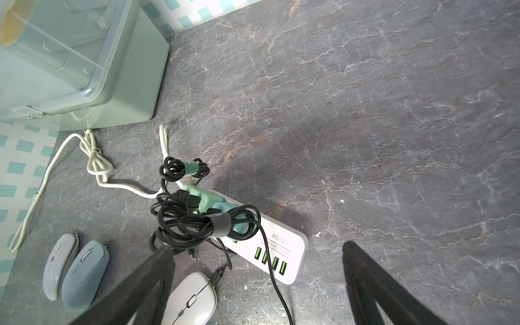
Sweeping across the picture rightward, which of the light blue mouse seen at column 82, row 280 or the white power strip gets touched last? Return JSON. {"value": "the white power strip"}
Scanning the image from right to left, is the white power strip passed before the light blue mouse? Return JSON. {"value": "yes"}
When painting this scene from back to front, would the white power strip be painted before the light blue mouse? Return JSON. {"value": "no"}
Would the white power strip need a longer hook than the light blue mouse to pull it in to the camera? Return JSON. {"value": "no"}
